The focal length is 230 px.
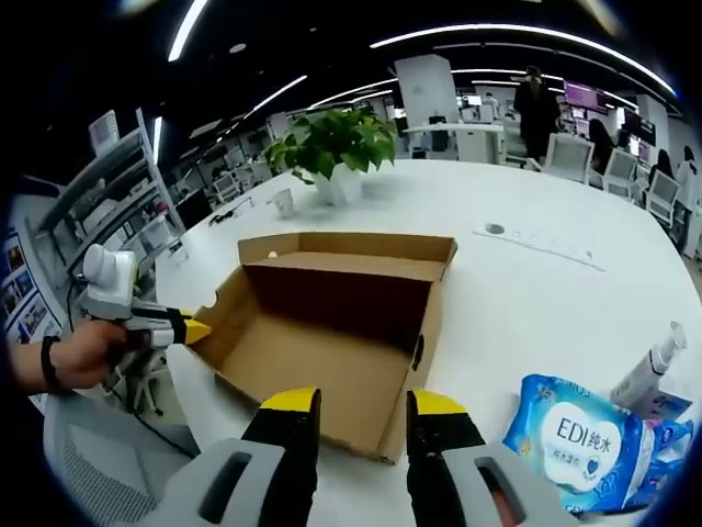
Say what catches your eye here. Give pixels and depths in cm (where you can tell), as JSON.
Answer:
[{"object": "potted plant", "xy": [335, 148], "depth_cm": 52.7}, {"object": "white spray bottle", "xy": [649, 368]}]

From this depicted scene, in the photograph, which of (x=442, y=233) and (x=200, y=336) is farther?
(x=442, y=233)

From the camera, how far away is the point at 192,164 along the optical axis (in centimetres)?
419.4

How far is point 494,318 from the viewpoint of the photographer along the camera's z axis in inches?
10.12

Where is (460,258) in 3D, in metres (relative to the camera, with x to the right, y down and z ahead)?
(0.163, -0.040, 0.360)

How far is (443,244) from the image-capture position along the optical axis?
1.052 ft

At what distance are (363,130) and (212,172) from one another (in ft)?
20.125

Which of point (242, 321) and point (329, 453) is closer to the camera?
point (329, 453)

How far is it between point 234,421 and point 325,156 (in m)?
0.565

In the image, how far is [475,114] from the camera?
3.681 meters

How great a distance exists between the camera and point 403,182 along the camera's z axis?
72.5cm

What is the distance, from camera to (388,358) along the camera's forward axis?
0.252 meters

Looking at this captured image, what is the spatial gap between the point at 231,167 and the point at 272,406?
6550 mm

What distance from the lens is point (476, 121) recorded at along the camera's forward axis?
375.9 cm

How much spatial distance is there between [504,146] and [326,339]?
309.5 cm

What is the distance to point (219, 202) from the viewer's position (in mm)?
3930

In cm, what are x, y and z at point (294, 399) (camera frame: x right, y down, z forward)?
(-2.9, 5.0, 8.9)

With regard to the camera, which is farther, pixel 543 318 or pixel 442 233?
pixel 442 233
